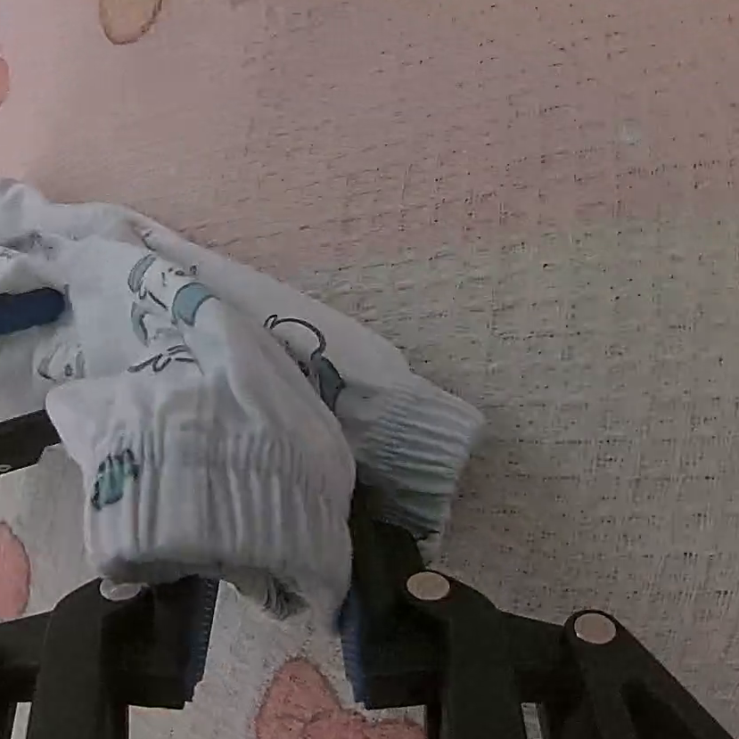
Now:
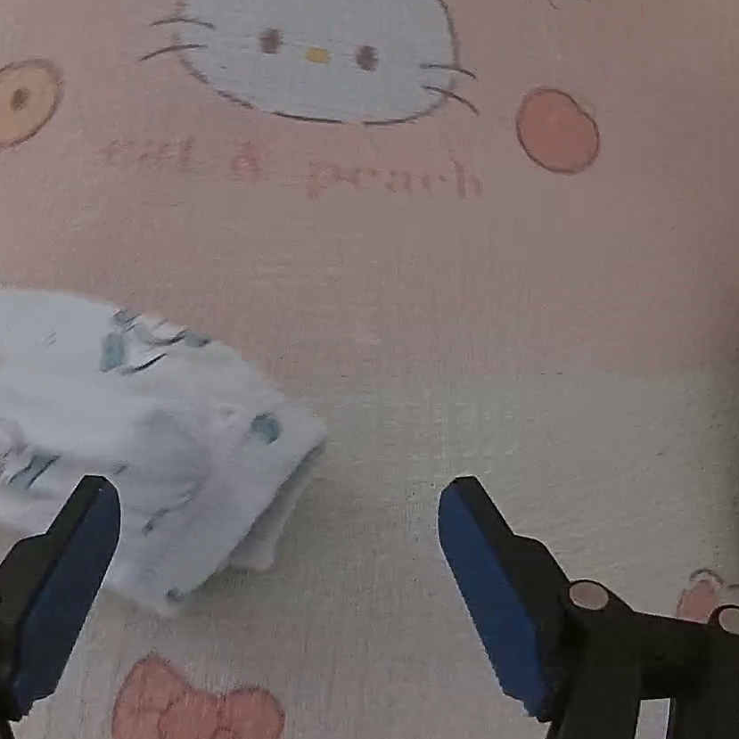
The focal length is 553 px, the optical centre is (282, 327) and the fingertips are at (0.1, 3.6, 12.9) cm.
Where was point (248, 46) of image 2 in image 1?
out of view
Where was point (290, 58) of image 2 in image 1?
out of view
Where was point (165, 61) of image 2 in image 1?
out of view
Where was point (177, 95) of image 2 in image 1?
out of view
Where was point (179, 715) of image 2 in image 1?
[323, 731]
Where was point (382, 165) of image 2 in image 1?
out of view
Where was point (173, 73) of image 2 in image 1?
out of view
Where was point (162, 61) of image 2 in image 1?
out of view
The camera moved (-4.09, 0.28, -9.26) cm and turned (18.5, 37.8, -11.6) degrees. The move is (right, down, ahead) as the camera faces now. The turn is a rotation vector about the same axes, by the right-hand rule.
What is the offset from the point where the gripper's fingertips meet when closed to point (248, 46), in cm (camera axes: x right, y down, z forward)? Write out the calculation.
In image 1: out of view, so can't triangulate
Estimated depth ≈ 29.8 cm
Right of the camera ≈ -2.0 cm
Down from the camera ≈ -16.7 cm
Offset = (right, down, depth) - fingertips = (-2.0, -16.7, 29.8) - (0.1, 3.6, 12.9) = (-2.1, -20.3, 16.9) cm
Between the fingers? no
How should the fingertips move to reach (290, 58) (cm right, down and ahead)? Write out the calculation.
In image 1: out of view, so can't triangulate
Estimated depth ≈ 29.9 cm
Right of the camera ≈ 0.5 cm
Down from the camera ≈ -15.9 cm
Offset = (right, down, depth) - fingertips = (0.5, -15.9, 29.9) - (0.1, 3.6, 12.9) = (0.4, -19.5, 17.0) cm
Between the fingers? no
